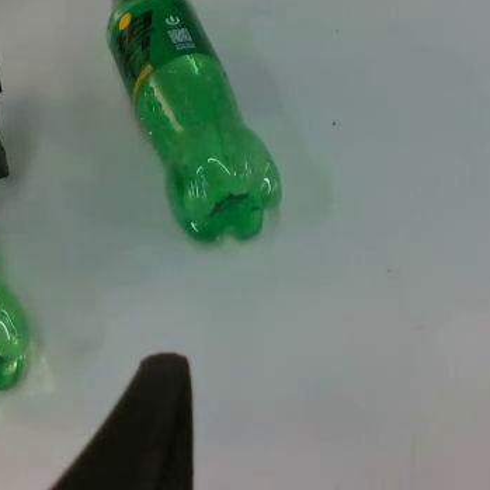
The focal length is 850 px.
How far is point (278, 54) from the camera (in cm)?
56.8
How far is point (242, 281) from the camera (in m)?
0.45
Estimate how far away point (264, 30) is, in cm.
58.5
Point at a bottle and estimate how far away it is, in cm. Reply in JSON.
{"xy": [222, 170], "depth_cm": 44.9}
